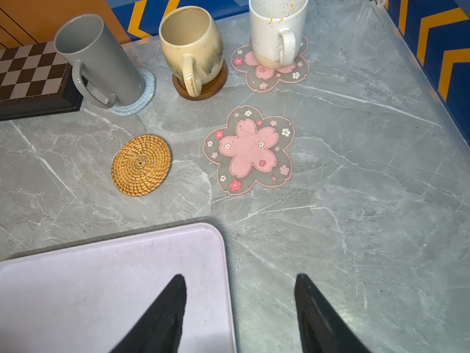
If the speckled white cup seen at (x=268, y=50) and the grey cup seen at (x=90, y=61) traded places in a tray, with the speckled white cup seen at (x=268, y=50) moving to where the grey cup seen at (x=90, y=61) is, which way in the image would the speckled white cup seen at (x=268, y=50) move, right or left?
a. left
b. right
Answer:
a. left
Making a two-panel strip of the grey cup seen at (x=90, y=61) and the speckled white cup seen at (x=268, y=50) arranged as they are in the photo, which panel goes on the right, the speckled white cup seen at (x=268, y=50) or the grey cup seen at (x=90, y=61)?
a. the grey cup
b. the speckled white cup
Answer:
b. the speckled white cup
